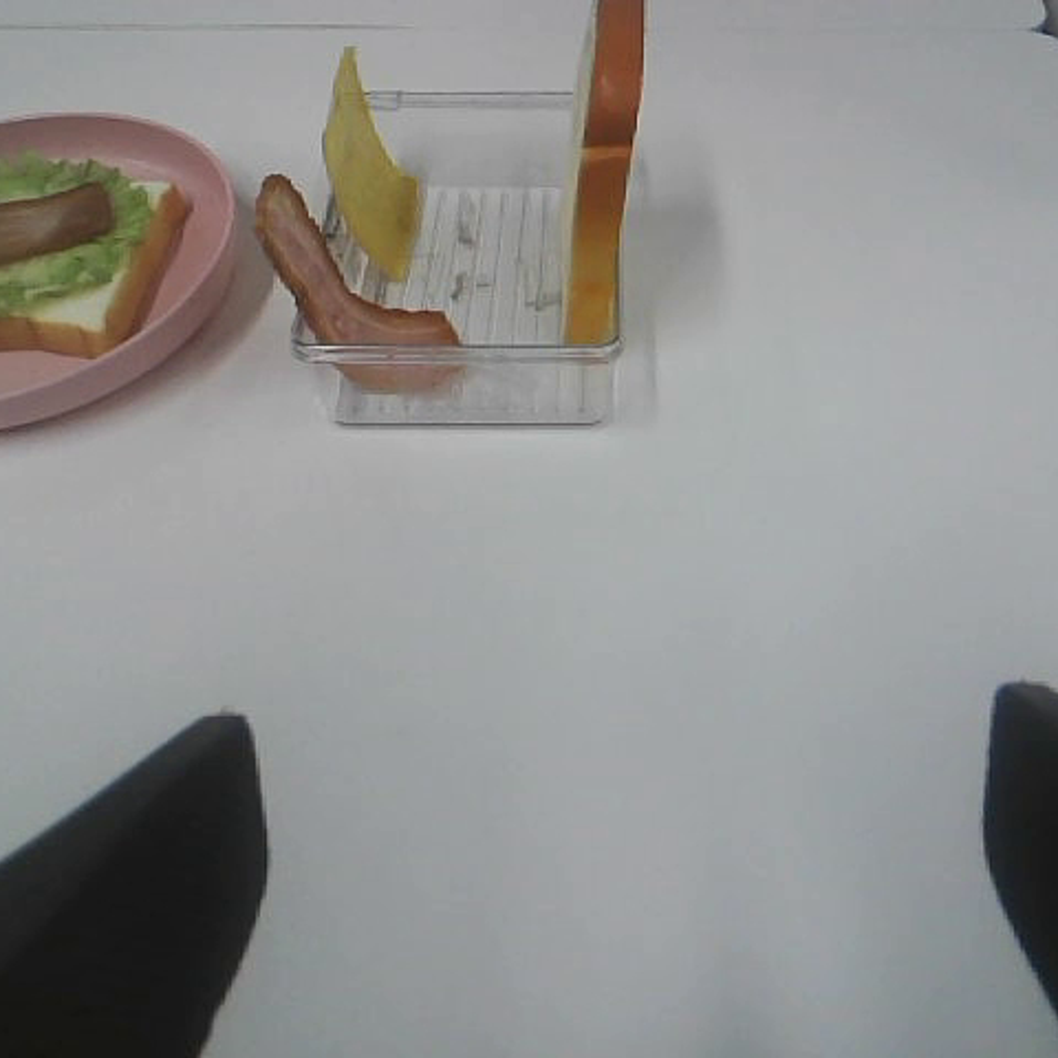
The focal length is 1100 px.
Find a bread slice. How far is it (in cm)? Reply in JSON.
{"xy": [611, 67], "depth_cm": 40.8}
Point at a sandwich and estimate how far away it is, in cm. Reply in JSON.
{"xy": [31, 252], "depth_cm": 50.8}
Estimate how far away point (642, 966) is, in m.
0.33
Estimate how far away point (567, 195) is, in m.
0.47
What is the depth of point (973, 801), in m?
0.37
